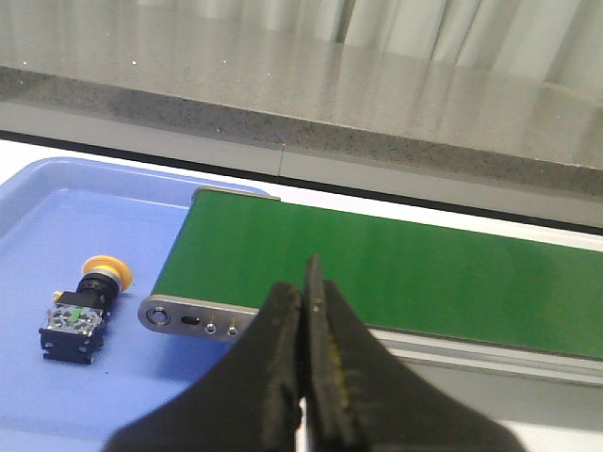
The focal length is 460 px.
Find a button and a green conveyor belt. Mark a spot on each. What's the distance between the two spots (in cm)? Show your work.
Button: pixel (83, 312), depth ≈ 32.2 cm
Green conveyor belt: pixel (378, 273), depth ≈ 36.0 cm
Offset across the image ≈ 21.2 cm
Depth offset = 36.0 - 32.2 = 3.8 cm
Total distance = sqrt(offset across the image^2 + depth offset^2) = sqrt(21.2^2 + 3.8^2) = 21.5 cm
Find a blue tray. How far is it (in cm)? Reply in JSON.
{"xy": [57, 217], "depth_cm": 45.9}
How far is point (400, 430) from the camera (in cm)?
5.9
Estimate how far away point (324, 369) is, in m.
0.08
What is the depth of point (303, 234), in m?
0.39
